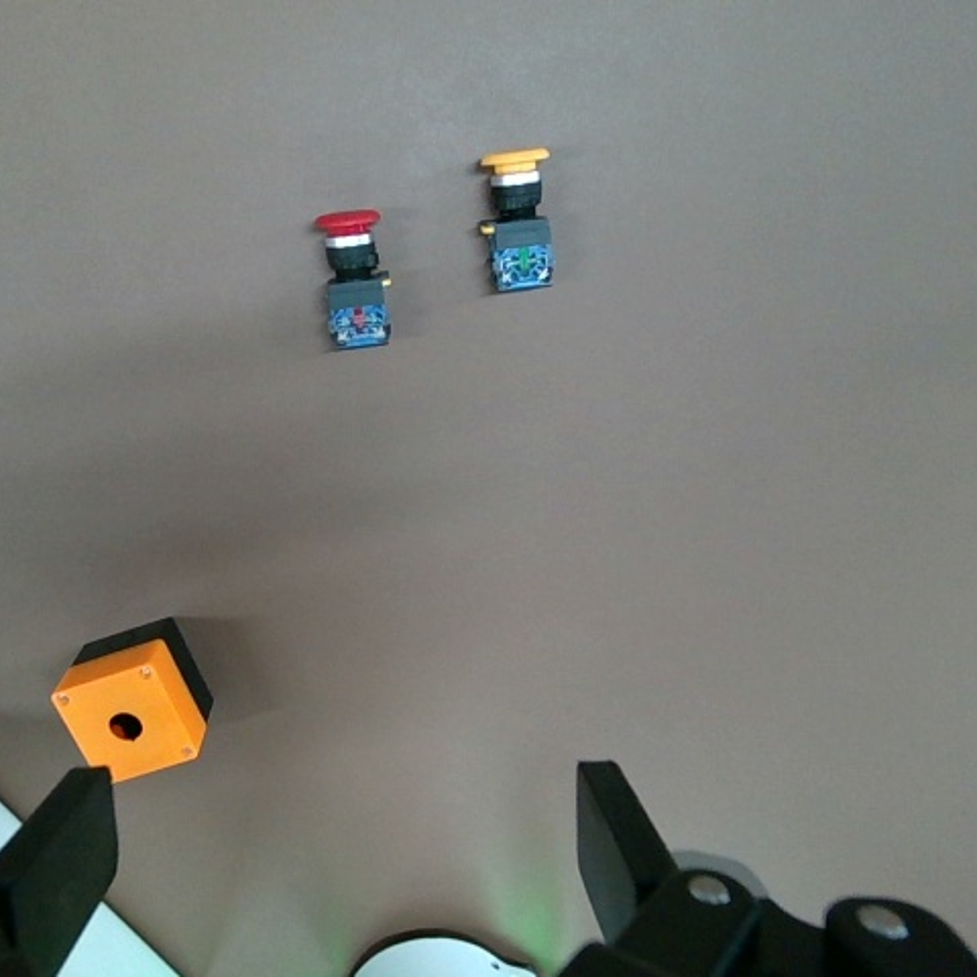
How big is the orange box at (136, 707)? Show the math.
Actual size: about 9.9 cm
Endpoints: (102, 639), (166, 766)
Size in the image = sqrt((166 - 102)^2 + (766 - 639)^2) = 142 px
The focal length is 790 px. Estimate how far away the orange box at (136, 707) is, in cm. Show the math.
Depth = focal length * actual size / size in the image = 790 * 9.9 / 142 = 55.1 cm
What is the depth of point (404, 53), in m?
0.442
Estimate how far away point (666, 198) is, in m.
0.474
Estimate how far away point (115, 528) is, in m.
0.531
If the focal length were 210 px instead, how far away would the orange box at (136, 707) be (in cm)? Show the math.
Depth = focal length * actual size / size in the image = 210 * 9.9 / 142 = 14.6 cm
